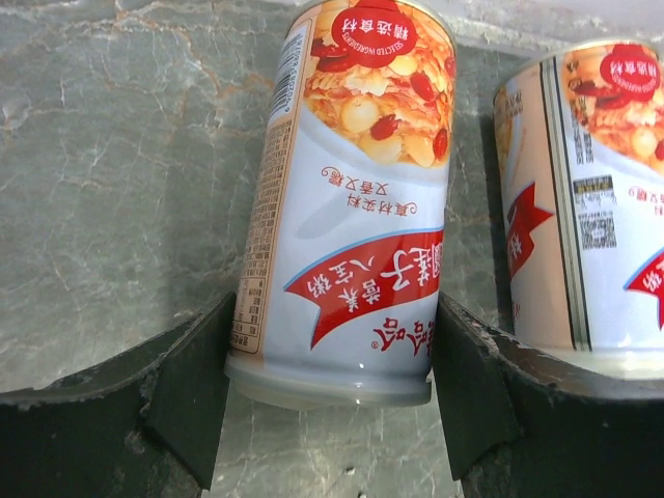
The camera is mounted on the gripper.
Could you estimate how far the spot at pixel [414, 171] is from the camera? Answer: 11.5 cm
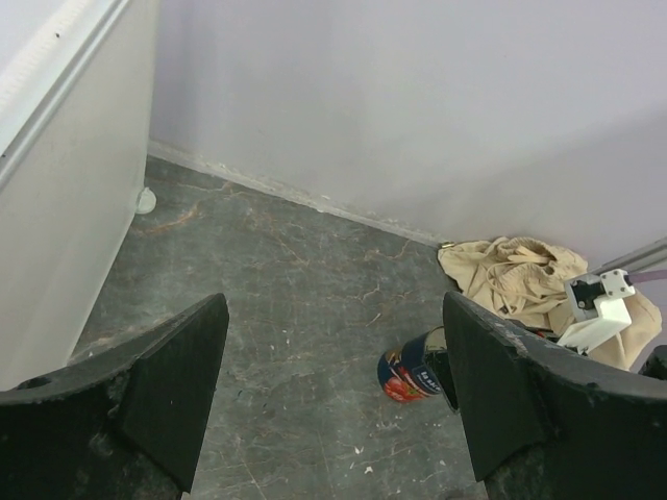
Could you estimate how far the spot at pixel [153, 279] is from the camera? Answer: 46.8 cm
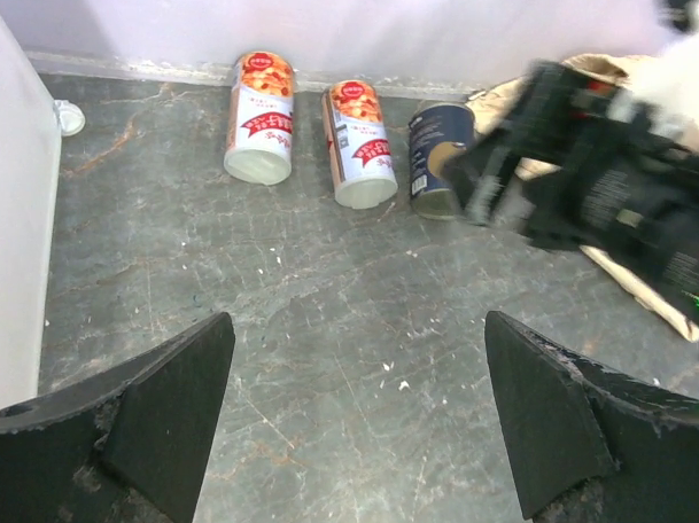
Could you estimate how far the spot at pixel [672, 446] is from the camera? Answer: 5.7 cm
